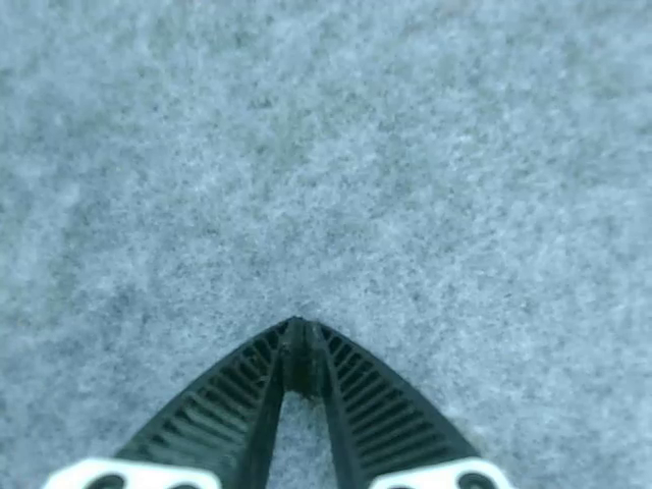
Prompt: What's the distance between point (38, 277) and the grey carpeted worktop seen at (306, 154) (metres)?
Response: It comes to 0.081 metres.

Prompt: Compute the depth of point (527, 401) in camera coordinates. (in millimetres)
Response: Around 114 millimetres.

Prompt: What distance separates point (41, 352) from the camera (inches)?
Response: I'd say 5.0 inches.

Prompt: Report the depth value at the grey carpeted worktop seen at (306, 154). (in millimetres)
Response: Roughly 115 millimetres.

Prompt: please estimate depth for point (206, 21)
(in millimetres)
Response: It's 115 millimetres away.

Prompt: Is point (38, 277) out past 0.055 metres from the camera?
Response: Yes.

